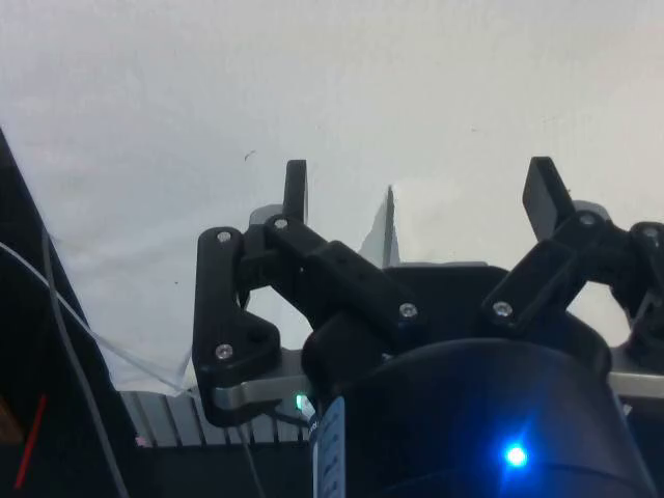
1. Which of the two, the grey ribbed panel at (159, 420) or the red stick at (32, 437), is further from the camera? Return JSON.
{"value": "red stick"}
